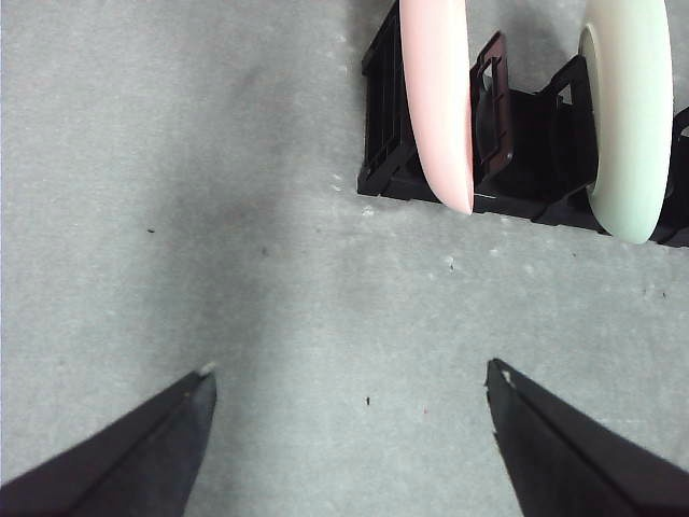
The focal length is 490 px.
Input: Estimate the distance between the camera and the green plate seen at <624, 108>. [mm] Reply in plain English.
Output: Measured from the camera, the green plate seen at <624, 108> is 282 millimetres away.
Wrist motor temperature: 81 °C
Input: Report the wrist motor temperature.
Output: The wrist motor temperature is 81 °C.
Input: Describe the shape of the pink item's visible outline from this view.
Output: It looks long and narrow with a rounded end.
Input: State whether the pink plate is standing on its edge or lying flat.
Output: The pink plate is standing on its edge.
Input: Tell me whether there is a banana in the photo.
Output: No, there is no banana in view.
